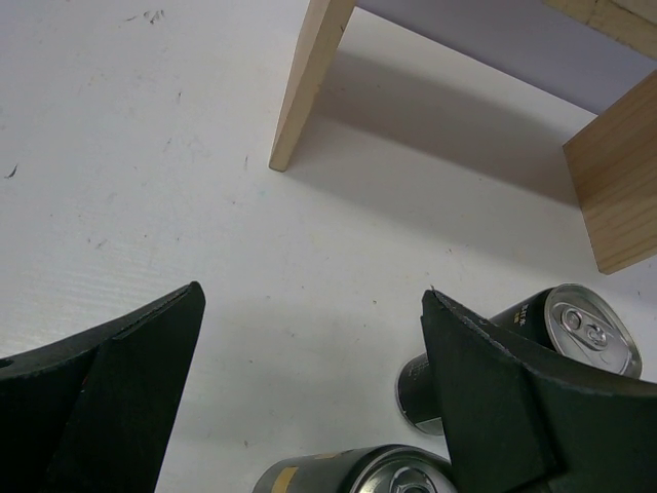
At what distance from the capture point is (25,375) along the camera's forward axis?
0.07 meters

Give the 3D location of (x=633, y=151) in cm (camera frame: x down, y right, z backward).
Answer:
(-10.9, 34.4, -44.5)

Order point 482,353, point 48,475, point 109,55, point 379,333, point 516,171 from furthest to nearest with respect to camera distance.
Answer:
point 516,171
point 109,55
point 379,333
point 482,353
point 48,475

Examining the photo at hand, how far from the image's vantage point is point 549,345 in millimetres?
182

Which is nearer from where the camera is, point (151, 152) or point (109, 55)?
point (151, 152)

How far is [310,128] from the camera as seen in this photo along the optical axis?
1.290 feet

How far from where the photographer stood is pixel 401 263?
356 millimetres

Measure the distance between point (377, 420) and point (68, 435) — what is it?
0.797ft

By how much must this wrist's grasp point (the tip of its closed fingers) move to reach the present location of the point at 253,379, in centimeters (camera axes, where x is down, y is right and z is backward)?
(6.9, -4.3, -11.8)

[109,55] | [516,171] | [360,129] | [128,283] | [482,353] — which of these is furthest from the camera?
[516,171]

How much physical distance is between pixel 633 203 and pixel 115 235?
50.6 cm

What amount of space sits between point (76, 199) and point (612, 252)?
521 millimetres

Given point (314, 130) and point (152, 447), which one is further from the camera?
point (314, 130)

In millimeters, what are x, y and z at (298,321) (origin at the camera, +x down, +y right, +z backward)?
(54, -21, -297)

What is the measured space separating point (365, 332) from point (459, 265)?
0.13 m

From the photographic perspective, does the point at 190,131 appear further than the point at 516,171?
No

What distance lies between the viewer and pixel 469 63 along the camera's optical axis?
56.2 centimetres

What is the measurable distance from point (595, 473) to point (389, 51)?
1.736ft

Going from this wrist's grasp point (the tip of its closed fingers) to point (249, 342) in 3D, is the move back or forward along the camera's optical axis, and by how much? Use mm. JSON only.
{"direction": "forward", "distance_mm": 129}

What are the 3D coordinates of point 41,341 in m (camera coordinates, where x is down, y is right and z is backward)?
(0.055, -0.169, -0.235)

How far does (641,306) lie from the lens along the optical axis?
447 millimetres

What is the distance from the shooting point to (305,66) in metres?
0.27

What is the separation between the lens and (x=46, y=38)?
335 millimetres

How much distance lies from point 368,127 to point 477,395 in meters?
0.37

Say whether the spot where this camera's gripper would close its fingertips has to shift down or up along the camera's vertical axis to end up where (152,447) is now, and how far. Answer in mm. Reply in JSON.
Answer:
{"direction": "down", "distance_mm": 36}

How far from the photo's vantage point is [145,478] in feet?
0.34

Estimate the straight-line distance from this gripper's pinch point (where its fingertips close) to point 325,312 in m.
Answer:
0.16
